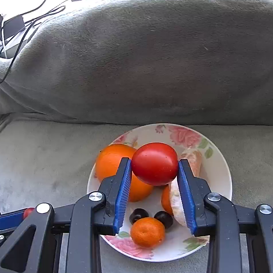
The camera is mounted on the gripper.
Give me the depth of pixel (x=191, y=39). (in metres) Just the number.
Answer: 0.143
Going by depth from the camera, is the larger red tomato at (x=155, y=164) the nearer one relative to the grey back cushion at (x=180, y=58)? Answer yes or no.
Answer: yes
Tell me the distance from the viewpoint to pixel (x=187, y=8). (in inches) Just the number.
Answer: 4.6
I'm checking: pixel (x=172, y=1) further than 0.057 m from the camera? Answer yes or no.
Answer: yes
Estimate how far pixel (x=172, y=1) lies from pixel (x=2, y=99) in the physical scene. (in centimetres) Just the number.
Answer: 44.4
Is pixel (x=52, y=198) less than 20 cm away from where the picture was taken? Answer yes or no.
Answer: no
